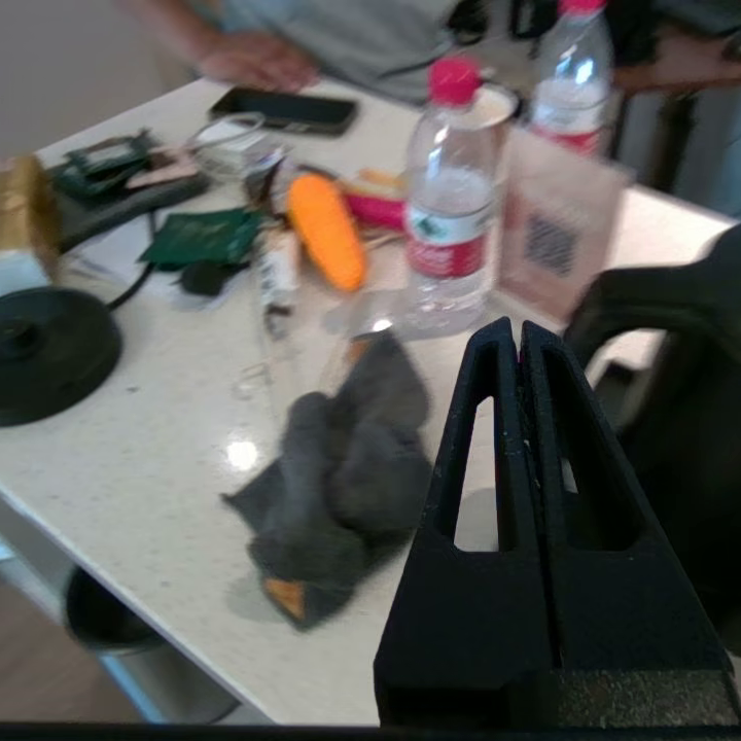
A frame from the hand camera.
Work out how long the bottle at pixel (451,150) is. It's about 20.8 cm long.
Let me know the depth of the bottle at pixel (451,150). Estimated at 44.7 cm.
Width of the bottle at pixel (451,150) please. That'd be about 6.2 cm.
